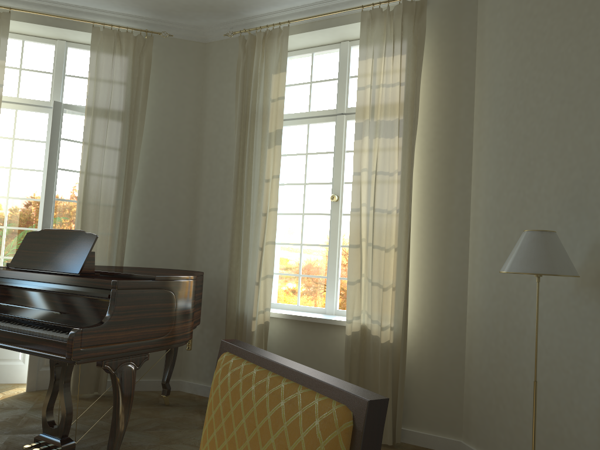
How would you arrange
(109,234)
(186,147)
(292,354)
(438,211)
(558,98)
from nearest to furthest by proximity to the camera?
(558,98) → (438,211) → (292,354) → (109,234) → (186,147)

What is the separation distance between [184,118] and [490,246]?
3201mm

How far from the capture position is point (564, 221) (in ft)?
9.74

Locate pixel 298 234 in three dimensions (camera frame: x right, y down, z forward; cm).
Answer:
(-1, 9, 494)

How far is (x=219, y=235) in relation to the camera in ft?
16.4

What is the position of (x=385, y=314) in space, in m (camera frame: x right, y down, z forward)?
(0.64, 0.67, 3.89)

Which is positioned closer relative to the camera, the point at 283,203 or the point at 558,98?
the point at 558,98

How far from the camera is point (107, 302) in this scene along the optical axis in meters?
2.90

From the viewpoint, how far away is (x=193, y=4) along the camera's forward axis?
4754 mm

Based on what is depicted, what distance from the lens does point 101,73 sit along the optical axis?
485 cm

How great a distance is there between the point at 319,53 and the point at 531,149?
2452 mm

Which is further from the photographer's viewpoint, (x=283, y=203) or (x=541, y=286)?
(x=283, y=203)

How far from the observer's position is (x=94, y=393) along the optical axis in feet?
15.7

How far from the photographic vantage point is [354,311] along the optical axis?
4.09 metres

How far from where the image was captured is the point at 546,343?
303cm

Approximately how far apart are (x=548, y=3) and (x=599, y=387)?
229 cm

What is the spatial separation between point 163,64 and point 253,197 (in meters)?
1.73

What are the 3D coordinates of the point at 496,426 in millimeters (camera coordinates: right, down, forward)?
(1286, 1317, 3401)

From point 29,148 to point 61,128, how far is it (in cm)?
47

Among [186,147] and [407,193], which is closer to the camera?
[407,193]

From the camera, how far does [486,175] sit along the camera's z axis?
12.2 ft

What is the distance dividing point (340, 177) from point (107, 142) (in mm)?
2199

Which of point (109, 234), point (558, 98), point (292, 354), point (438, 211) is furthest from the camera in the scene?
point (109, 234)
